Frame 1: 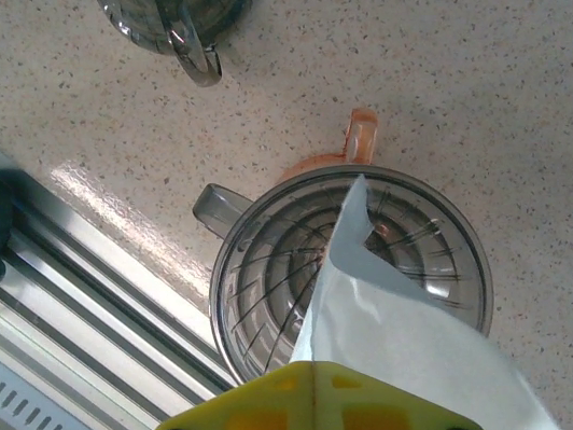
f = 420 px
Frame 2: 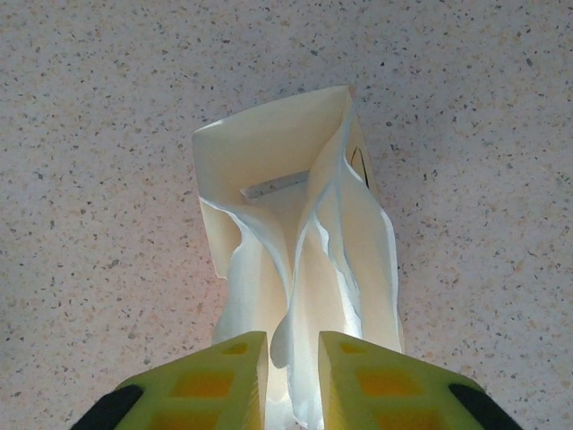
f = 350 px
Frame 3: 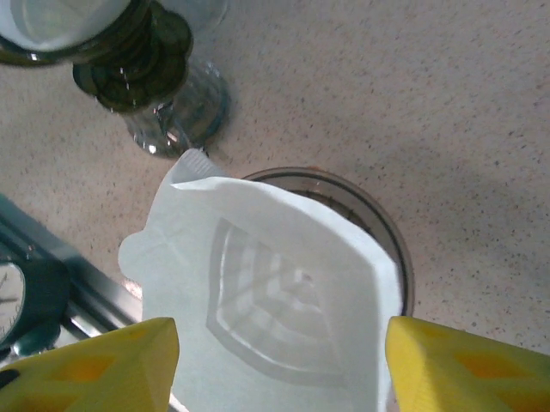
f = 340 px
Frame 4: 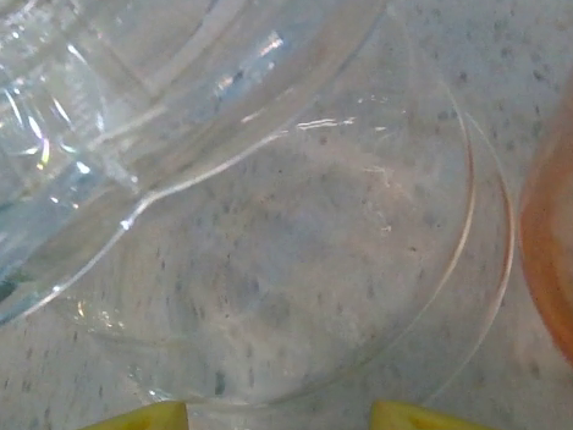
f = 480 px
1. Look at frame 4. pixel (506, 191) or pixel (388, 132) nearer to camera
pixel (506, 191)
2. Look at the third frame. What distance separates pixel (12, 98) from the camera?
389 mm
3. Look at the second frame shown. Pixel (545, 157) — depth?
213 mm
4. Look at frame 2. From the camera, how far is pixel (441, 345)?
201 mm
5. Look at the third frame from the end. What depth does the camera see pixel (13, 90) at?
226 mm
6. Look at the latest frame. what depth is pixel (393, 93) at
160 mm
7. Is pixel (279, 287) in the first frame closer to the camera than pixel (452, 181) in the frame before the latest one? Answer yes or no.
yes
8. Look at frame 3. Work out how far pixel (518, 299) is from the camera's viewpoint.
280 mm
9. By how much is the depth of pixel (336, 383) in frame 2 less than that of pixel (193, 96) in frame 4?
139 mm
